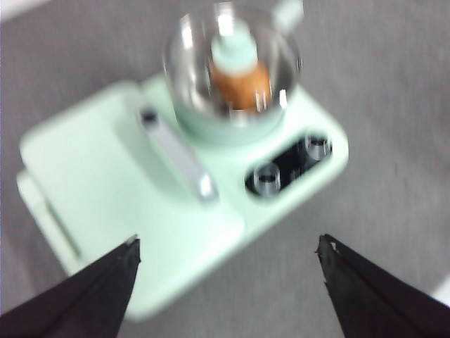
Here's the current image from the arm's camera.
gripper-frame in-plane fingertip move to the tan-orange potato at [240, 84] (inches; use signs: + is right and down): (+0.4, -1.4)
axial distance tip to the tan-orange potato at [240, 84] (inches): 10.2
